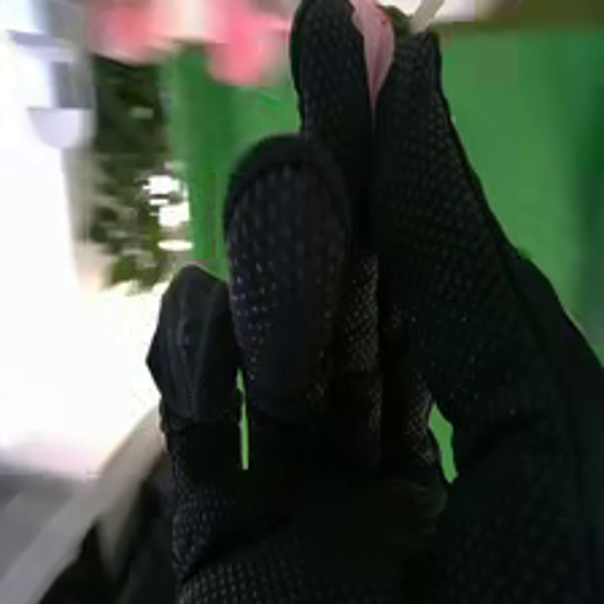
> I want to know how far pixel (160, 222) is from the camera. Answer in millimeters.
2683 mm
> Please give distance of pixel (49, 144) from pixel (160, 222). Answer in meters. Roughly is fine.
0.81 m
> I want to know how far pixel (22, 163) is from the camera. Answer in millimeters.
2286 mm
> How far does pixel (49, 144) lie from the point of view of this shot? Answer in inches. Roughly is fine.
89 in
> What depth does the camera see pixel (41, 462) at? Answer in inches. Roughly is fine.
105 in
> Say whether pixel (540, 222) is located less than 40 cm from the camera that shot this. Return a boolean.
False
